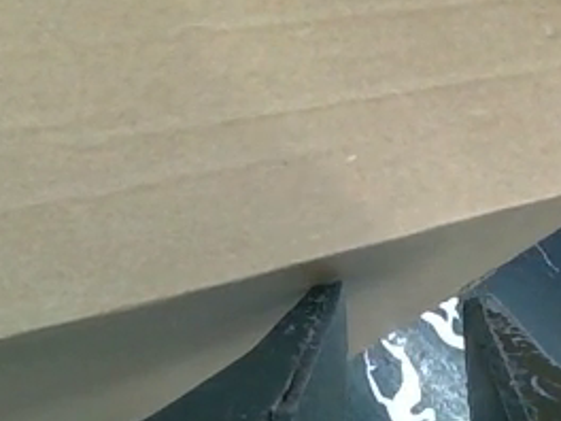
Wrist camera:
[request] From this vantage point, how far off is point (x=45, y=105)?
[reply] Close to 12.2 cm.
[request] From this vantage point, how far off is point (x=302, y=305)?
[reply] Close to 13.5 cm.
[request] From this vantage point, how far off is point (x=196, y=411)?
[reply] Close to 9.3 cm.
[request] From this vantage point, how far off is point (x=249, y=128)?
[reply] Close to 13.0 cm.
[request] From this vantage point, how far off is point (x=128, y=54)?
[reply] Close to 12.8 cm.
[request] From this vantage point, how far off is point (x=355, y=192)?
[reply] Close to 13.2 cm.
